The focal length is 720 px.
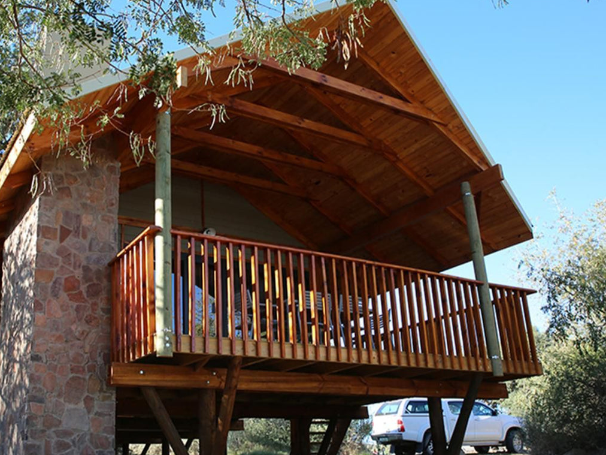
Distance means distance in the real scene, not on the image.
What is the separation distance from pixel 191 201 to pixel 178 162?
2.68ft

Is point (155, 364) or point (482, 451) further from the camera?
point (482, 451)

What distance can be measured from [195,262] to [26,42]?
9.77ft

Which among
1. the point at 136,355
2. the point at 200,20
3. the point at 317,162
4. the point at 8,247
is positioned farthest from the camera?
the point at 317,162

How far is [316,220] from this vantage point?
42.3 feet

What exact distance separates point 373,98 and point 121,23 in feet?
15.4

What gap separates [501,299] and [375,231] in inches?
105

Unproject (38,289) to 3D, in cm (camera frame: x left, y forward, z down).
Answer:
(289, 776, 67)

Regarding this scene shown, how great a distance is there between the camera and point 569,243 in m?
16.1

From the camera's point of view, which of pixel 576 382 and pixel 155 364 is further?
pixel 576 382

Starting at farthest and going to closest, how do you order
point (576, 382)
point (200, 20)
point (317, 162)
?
point (576, 382) → point (317, 162) → point (200, 20)

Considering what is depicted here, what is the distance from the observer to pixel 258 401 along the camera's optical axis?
418 inches

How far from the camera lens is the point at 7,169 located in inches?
320

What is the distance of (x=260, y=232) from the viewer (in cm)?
1254

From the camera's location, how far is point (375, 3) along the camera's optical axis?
9385 mm

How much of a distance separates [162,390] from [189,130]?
3.51 metres

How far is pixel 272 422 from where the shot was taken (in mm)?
27587

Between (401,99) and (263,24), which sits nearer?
(263,24)

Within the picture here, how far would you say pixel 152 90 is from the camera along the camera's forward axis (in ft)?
19.6

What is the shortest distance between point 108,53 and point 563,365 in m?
11.7

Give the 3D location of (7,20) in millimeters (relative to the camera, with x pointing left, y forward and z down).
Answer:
(2200, 5370, -1537)

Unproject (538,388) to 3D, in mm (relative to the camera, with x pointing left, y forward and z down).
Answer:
(-4826, 14908, 3314)

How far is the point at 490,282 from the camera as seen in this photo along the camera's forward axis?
34.0ft
